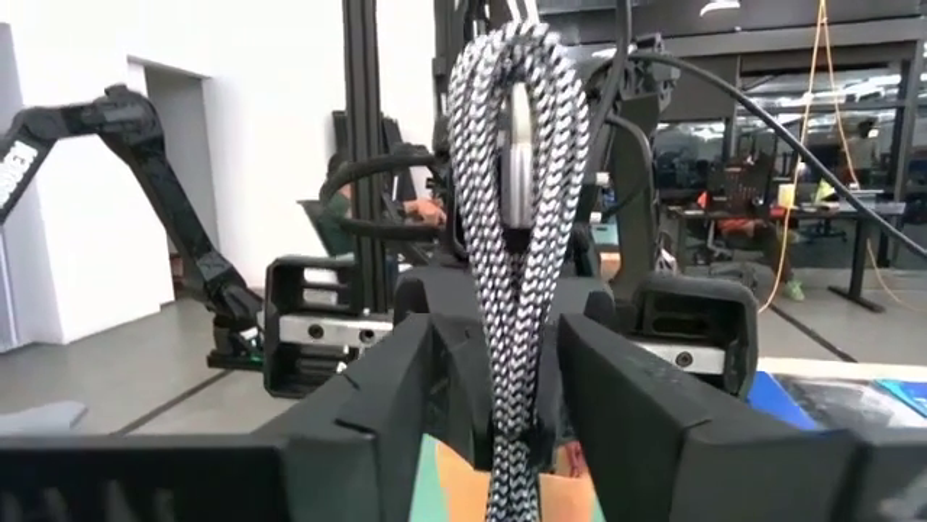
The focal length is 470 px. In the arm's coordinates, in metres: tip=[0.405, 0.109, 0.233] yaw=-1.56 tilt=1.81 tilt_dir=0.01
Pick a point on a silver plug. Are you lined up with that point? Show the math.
Silver plug: at (517, 145)
Where the gripper would land if lowered vertically: (506, 337)
Error right in the picture ≈ 0.001 m
Error up in the picture ≈ -0.007 m (measured parallel to the ground, though from here the point appears above the landing spot)
Picture right, in the arm's axes = (cos(yaw), sin(yaw)) = (cos(-1.56), sin(-1.56)) = (0.011, -1.000)
Picture up, in the arm's axes = (-sin(yaw), cos(yaw)) = (1.000, 0.011)
Move = error right × picture right + error up × picture up = 0.001 × (0.011, -1.000) + (-0.007) × (1.000, 0.011) = (-0.007, -0.001) m
Target = tip + move = (0.405, 0.109) + (-0.007, -0.001) = (0.398, 0.108) m
Distance to move = √((-0.007)² + (-0.001)²) = 0.007 m
Lined up (within 0.02 m)? 0.007 < 0.02, so yes
